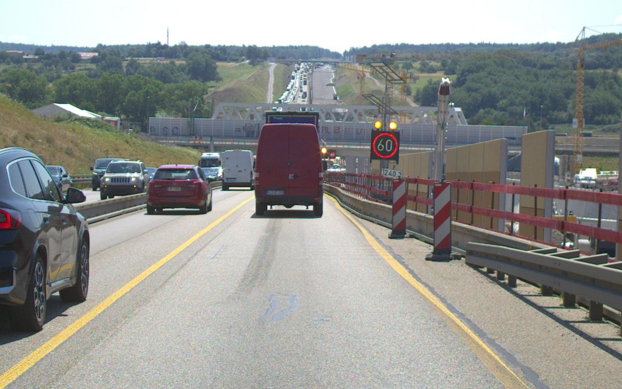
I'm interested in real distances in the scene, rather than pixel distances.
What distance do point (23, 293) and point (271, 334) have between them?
2.24m

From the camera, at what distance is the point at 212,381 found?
32.1ft

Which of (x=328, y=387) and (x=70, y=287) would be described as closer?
(x=328, y=387)

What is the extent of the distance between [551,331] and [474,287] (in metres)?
4.46

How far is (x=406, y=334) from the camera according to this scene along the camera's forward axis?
1251 cm

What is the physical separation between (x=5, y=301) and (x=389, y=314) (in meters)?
4.42

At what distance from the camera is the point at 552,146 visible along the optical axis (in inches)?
1794

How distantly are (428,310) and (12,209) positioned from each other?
5054 mm

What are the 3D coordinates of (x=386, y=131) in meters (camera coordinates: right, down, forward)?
(3.58, -3.02, 67.16)

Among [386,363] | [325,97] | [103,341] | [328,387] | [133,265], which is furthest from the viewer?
[325,97]

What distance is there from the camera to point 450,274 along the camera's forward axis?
62.8ft

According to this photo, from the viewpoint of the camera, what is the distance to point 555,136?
4480 cm

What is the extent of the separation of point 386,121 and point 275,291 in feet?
168

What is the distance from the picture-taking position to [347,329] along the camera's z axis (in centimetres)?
1279

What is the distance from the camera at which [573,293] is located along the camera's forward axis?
13.4 meters

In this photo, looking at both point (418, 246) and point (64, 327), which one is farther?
point (418, 246)

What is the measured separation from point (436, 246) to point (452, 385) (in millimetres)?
16022

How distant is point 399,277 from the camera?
18.7m

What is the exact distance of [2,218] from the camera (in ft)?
36.7

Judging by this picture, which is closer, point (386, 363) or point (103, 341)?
point (386, 363)

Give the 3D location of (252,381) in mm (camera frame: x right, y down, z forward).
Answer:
(-407, 1297, 9818)

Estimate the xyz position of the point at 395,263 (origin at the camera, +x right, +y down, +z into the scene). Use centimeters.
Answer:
(127, 103, 2119)

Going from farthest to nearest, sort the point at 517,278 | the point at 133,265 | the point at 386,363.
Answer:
the point at 133,265 → the point at 517,278 → the point at 386,363
